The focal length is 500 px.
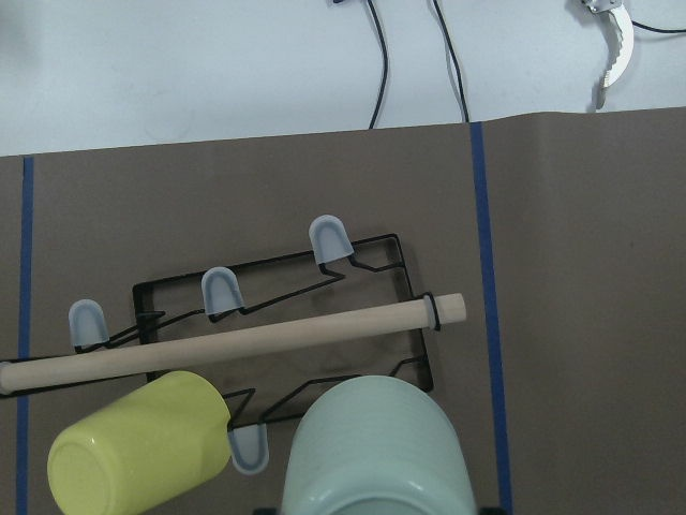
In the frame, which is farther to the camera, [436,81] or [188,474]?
[436,81]

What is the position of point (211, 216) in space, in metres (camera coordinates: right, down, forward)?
(-0.114, -0.038, 0.433)

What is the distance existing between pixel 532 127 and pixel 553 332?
172mm

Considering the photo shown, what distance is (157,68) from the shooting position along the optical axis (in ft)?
1.861

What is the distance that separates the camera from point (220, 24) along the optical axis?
1.860 ft

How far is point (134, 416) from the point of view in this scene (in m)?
0.290

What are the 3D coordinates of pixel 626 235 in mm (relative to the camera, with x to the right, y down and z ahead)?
(232, -20, 407)

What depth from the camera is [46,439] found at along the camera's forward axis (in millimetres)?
422

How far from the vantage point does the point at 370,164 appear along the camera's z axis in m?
0.429

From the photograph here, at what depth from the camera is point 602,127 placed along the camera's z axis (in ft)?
1.369

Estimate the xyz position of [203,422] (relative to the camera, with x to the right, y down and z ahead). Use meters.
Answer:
(-0.088, 0.102, 0.314)

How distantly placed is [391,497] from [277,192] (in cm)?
32.7

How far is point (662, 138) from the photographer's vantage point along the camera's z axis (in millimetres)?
413

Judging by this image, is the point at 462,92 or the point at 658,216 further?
the point at 462,92

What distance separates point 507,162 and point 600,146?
78 millimetres

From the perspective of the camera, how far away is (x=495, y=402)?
40.1 cm

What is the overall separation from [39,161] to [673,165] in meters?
0.552

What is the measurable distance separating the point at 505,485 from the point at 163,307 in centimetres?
31.6

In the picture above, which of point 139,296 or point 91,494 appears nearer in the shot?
point 91,494

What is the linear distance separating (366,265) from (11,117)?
46.2cm

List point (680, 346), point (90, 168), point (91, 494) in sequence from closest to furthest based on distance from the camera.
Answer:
point (91, 494), point (680, 346), point (90, 168)

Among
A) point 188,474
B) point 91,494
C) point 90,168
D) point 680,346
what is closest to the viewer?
point 91,494

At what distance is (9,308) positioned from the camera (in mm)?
437
